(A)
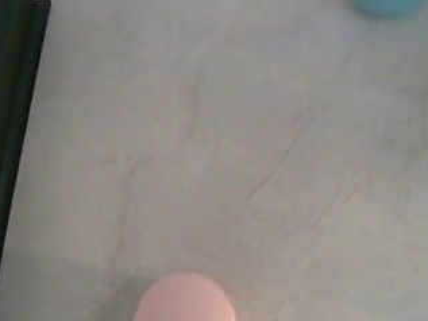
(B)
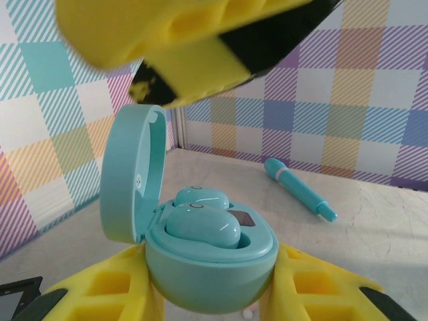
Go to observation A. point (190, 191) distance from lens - 0.261 meters
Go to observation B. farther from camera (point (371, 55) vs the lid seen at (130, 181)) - Point (371, 55)
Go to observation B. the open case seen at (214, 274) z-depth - 0.059 meters
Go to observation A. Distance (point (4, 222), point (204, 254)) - 0.104 meters
